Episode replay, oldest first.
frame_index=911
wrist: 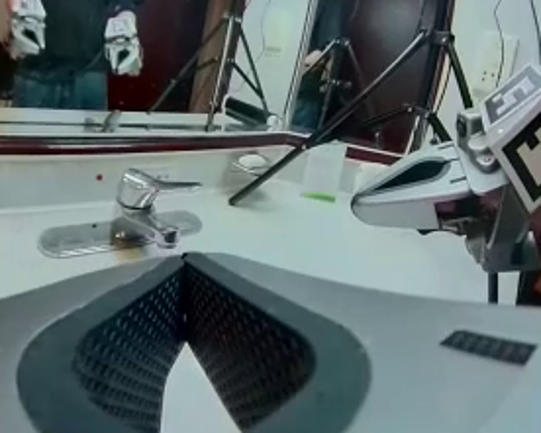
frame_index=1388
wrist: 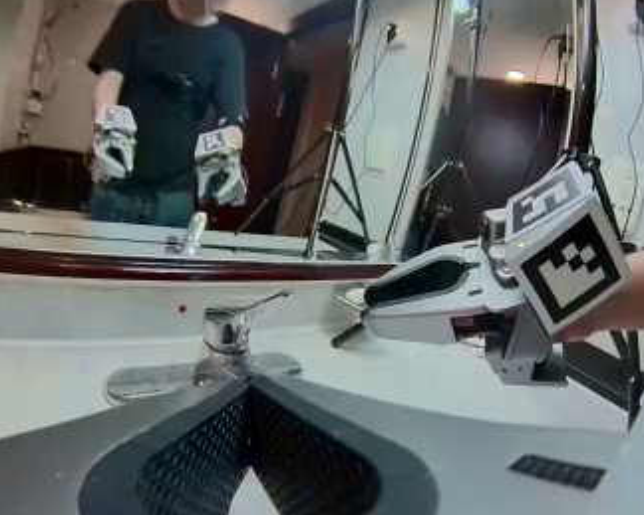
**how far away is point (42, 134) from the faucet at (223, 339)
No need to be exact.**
2082 mm

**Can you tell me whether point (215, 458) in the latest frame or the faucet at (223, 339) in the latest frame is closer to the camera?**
point (215, 458) in the latest frame

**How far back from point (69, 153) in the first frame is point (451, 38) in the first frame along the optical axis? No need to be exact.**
58 mm

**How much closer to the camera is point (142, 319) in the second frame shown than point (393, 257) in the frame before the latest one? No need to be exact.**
278 mm

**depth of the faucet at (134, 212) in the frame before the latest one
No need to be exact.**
394 mm

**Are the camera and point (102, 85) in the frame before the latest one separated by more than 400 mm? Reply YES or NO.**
YES

